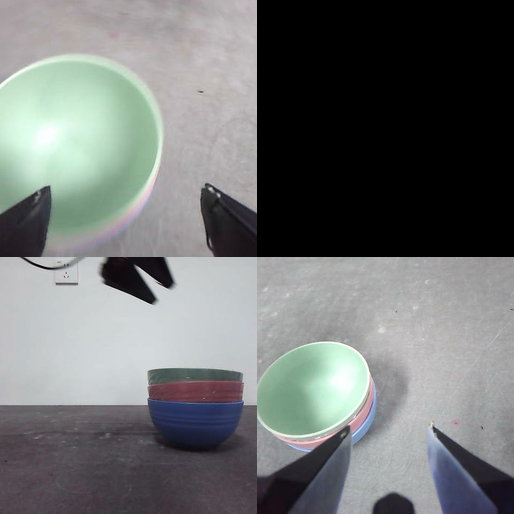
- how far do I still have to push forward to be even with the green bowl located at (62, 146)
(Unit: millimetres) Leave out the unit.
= 176
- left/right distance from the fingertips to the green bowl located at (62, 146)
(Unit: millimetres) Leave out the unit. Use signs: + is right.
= -61
